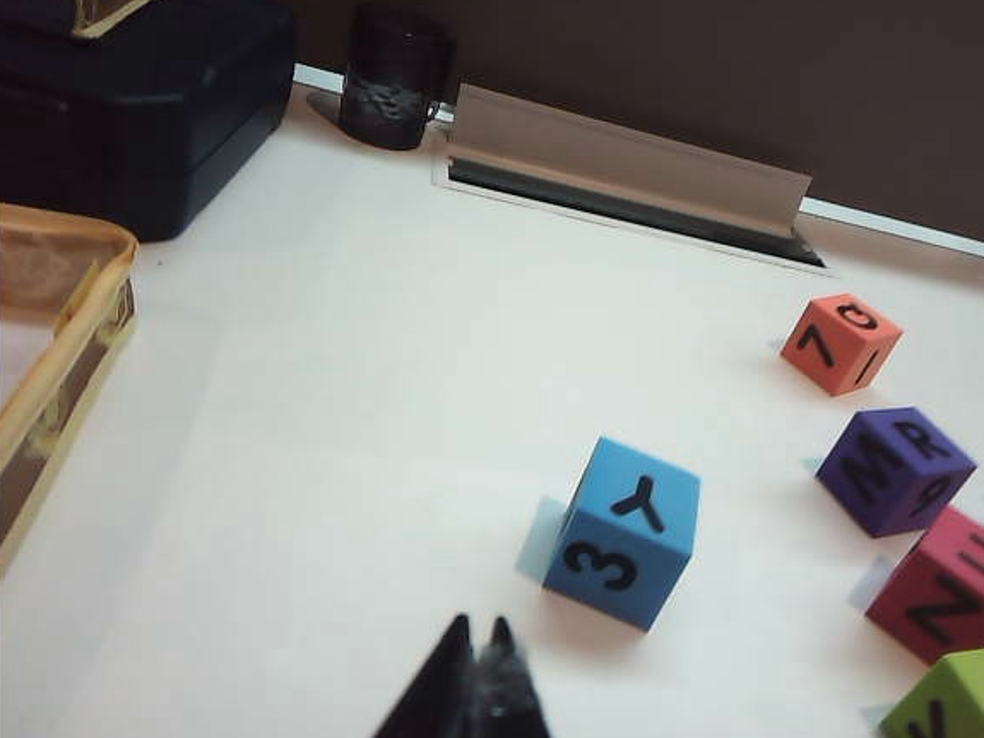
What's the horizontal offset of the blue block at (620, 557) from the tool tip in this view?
Right by 3.5 cm.
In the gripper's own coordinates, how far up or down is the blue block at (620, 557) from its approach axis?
Down by 15.5 cm.
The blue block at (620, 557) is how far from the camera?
31.9 cm.
